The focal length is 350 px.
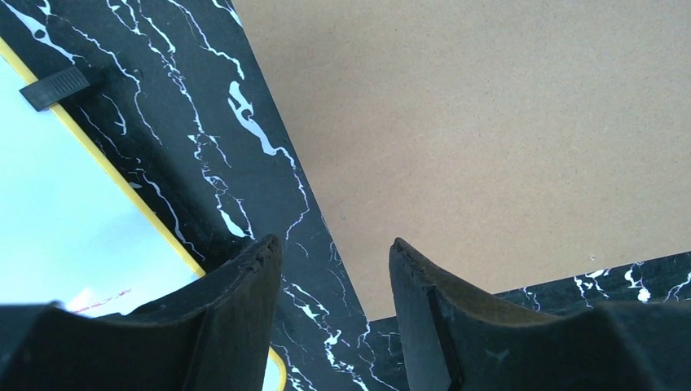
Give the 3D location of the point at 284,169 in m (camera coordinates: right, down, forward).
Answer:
(-0.037, -0.020, 0.242)

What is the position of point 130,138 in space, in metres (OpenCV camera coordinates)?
(-0.141, -0.041, 0.237)

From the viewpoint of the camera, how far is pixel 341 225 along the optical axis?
0.256m

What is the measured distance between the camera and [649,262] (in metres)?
0.259

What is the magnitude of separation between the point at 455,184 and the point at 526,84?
73mm

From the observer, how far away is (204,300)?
0.260ft

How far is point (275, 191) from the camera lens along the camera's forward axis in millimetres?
249

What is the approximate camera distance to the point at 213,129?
0.231 metres

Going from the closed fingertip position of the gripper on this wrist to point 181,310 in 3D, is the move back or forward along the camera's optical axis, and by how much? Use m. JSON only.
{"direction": "back", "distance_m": 0.079}

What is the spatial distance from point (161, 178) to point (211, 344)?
21.2 centimetres

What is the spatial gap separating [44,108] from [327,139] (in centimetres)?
15.8

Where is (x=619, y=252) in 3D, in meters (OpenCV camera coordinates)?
(0.204, 0.039, 0.253)

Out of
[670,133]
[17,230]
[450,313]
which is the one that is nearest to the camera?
[450,313]

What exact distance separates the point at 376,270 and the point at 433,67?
15.0 centimetres

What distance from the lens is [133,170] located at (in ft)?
0.813

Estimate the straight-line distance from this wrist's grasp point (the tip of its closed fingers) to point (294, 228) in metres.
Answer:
0.118

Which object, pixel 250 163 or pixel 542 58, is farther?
pixel 250 163

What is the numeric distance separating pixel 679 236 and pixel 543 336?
0.295 m

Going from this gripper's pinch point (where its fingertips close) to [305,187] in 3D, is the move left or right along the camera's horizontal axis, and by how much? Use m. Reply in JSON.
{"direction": "left", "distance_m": 0.021}

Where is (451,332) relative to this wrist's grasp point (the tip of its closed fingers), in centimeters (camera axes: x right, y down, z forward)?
(2.4, 0.8, -8.3)

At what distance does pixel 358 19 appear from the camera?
194mm

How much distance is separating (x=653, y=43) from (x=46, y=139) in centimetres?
34.3

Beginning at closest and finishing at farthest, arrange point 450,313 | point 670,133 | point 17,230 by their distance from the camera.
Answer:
point 450,313 → point 17,230 → point 670,133

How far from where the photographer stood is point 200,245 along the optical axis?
0.275 meters

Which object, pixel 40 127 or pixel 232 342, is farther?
pixel 40 127

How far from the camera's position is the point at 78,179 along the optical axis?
0.678 feet
